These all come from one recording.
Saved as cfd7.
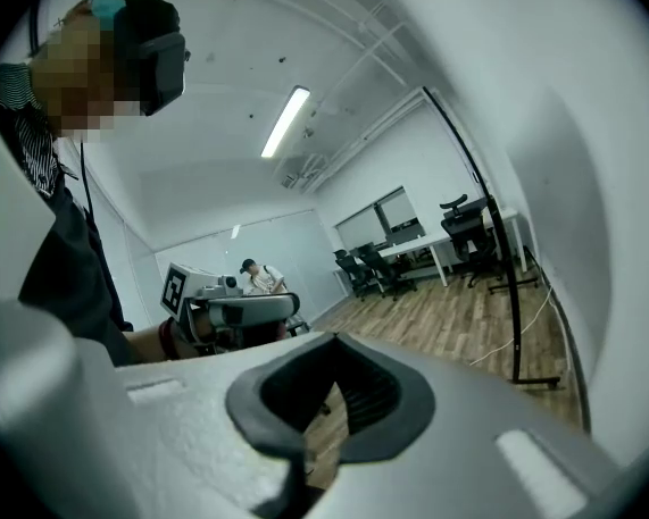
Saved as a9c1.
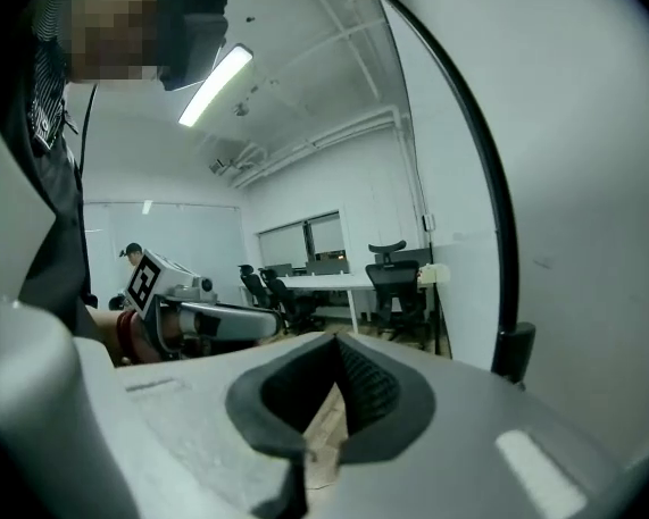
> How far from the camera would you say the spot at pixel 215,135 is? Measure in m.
2.55 m.
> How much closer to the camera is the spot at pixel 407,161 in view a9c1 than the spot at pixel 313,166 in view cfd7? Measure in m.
1.73 m.
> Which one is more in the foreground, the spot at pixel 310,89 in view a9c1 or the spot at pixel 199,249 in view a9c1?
The spot at pixel 310,89 in view a9c1.
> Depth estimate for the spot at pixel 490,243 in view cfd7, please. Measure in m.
1.65 m.
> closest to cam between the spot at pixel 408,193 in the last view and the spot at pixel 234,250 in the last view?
The spot at pixel 408,193 in the last view.
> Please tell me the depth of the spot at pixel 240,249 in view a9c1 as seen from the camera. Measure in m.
3.51 m.
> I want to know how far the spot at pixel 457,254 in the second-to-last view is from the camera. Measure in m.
2.02 m.
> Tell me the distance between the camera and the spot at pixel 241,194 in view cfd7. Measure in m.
3.53 m.
